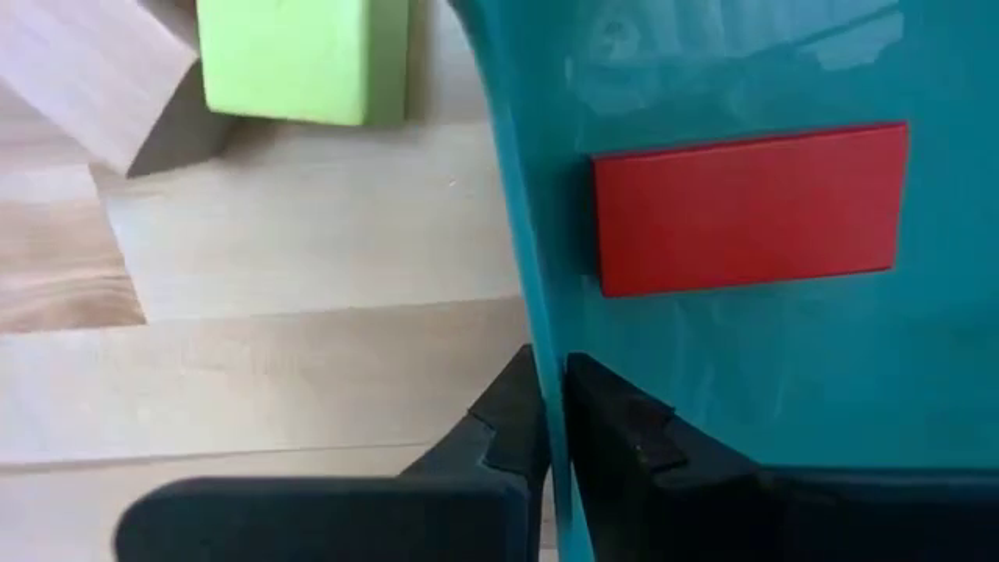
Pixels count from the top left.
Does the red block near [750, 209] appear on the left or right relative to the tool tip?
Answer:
Pretty sure it's right.
